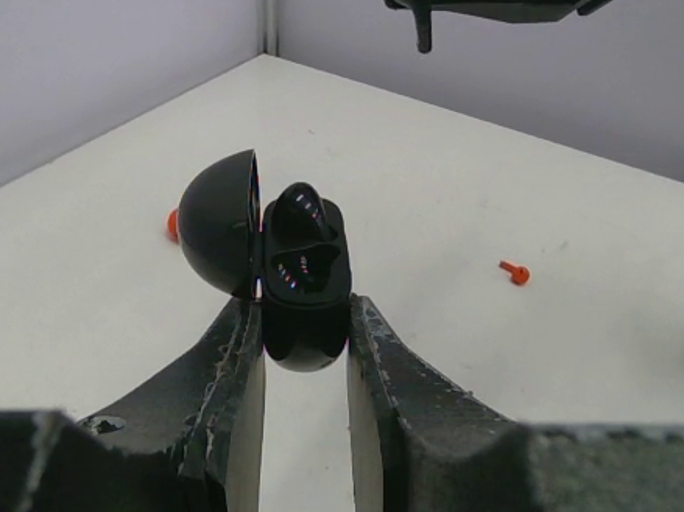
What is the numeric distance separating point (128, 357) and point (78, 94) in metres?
0.388

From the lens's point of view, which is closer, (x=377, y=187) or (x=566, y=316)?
(x=566, y=316)

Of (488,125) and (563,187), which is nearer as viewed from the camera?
(563,187)

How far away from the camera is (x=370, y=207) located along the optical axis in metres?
0.649

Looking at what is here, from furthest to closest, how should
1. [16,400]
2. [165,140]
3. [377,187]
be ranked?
[165,140] → [377,187] → [16,400]

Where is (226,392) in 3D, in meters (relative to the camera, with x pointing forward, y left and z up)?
(0.087, 0.017, -0.020)

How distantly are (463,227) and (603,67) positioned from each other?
0.296 meters

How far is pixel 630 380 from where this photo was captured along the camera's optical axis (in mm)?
495

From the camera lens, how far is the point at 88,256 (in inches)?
22.19

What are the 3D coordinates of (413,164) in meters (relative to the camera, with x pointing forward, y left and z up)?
(0.720, -0.083, 0.108)

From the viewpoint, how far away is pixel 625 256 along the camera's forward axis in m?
0.612

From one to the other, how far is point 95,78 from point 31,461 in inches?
30.65

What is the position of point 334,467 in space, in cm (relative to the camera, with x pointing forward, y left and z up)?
(42.0, 0.6, -14.4)

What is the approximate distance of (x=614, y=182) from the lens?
71.3 centimetres

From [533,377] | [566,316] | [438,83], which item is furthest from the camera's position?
[438,83]

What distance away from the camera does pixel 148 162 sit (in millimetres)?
691

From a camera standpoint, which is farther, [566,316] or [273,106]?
[273,106]

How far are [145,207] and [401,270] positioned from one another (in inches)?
10.70

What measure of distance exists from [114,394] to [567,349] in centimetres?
36.3

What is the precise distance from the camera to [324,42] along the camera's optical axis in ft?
3.048

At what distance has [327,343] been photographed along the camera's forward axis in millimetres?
134

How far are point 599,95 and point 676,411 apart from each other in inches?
17.01

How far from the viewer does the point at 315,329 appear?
0.131m
